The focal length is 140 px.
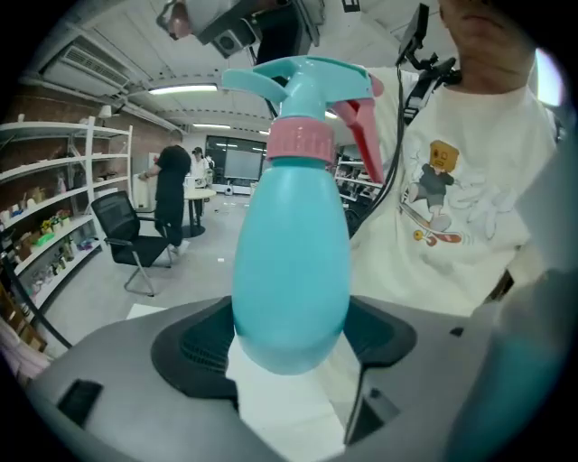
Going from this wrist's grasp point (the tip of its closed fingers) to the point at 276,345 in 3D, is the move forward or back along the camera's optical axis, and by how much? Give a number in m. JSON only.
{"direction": "back", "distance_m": 0.053}

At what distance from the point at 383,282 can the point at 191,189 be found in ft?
9.543

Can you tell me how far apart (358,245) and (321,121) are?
23.0 cm

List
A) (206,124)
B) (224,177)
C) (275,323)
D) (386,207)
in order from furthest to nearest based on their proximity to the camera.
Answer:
(224,177) > (206,124) > (386,207) > (275,323)

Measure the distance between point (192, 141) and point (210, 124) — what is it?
180.7 cm

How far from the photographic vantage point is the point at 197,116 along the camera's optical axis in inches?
117.30

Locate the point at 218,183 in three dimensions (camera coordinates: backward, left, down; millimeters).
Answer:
(-5771, 3260, -2224)

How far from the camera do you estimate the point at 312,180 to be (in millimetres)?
57

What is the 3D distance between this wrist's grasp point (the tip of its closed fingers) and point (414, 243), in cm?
17.9

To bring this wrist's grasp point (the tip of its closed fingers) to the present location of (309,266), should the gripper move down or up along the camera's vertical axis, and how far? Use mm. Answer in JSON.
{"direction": "up", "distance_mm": 38}

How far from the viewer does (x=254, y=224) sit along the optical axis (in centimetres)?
6.0

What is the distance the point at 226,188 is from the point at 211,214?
3.005 meters

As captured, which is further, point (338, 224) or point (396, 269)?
point (396, 269)

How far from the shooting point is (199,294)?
1267mm

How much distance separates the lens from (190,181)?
82.50 inches

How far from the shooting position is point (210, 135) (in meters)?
4.764

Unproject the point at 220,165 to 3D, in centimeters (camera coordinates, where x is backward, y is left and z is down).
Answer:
(-546.9, 304.3, -298.1)

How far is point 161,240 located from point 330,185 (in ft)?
5.842

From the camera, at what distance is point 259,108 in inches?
115.21

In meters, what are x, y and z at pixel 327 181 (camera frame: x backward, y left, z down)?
(-0.060, -0.018, -0.023)

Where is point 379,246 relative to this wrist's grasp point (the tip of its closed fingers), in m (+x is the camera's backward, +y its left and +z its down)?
(-0.087, -0.141, -0.028)

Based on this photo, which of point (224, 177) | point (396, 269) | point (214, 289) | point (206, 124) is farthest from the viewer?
point (224, 177)

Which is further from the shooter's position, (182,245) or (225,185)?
(225,185)

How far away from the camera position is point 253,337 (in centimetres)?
6.1

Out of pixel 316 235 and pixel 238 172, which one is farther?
pixel 238 172

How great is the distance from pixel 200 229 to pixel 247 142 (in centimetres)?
494.9

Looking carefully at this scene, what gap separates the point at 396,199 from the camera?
19.8cm
